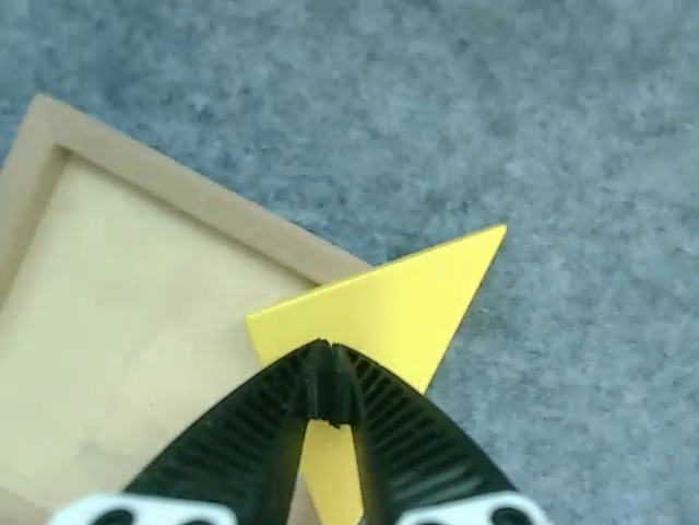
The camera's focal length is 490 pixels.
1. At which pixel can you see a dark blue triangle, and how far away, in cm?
Not found.
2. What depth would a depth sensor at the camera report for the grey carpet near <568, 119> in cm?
12.6cm.
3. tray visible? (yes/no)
Yes.
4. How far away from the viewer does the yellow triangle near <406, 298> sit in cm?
12.2cm.
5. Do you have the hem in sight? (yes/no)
No.
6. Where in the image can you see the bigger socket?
Can't see any bigger socket.
